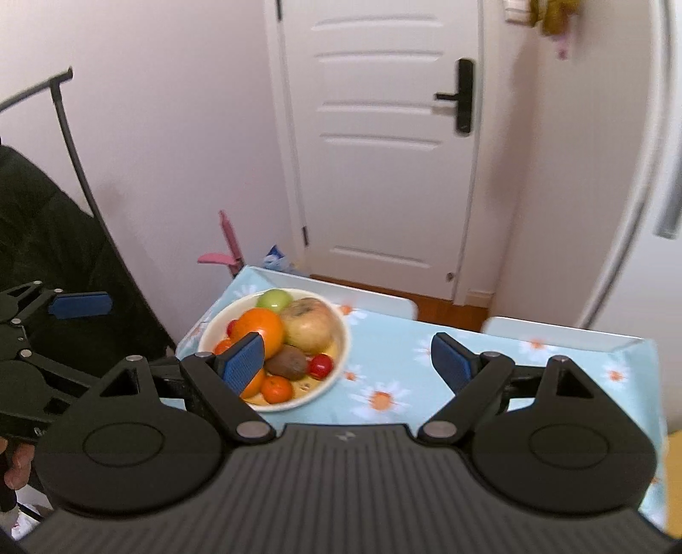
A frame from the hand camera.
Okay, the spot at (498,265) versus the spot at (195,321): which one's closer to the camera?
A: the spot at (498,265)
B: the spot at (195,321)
B
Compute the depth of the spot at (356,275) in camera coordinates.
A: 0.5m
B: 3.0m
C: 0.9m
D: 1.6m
D
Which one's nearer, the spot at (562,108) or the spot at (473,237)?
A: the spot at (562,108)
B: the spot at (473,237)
A
